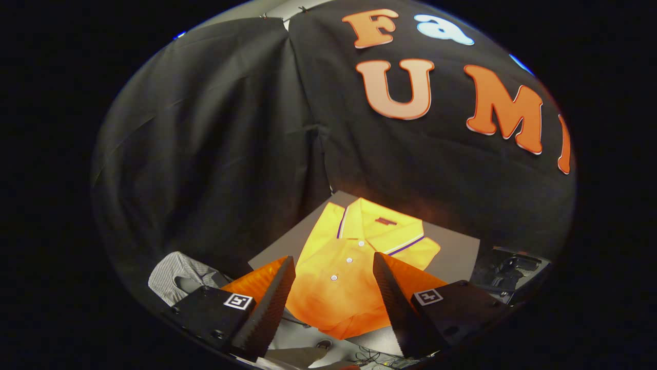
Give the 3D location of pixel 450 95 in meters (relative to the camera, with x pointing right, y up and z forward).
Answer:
(0.406, 0.379, 0.372)

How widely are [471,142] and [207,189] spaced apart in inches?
40.56

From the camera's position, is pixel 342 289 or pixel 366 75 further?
pixel 366 75

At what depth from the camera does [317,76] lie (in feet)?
2.047

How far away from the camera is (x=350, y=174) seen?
3.270 feet

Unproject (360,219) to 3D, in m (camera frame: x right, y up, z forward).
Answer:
(0.060, -0.067, 0.357)

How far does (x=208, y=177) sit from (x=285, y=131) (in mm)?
407

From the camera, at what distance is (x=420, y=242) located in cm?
29.2

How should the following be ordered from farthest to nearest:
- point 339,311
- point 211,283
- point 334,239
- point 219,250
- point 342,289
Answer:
point 219,250 > point 211,283 > point 334,239 > point 342,289 > point 339,311

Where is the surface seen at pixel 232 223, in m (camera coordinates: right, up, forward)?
(-0.454, -0.163, 0.660)

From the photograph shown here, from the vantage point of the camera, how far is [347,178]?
1.017m

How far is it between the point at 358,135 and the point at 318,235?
64.5 cm

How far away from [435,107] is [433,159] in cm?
25.0

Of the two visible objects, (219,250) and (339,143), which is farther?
(339,143)

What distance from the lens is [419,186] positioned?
0.737 metres

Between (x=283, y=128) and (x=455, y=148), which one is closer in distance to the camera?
(x=455, y=148)

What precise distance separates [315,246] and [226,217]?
54.1 centimetres

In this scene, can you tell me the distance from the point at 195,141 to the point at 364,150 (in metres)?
0.781

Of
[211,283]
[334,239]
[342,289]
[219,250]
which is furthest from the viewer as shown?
[219,250]

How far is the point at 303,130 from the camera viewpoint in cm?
75.6

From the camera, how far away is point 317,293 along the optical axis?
0.218 meters

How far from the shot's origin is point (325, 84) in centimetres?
64.8

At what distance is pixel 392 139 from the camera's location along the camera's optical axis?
678 mm
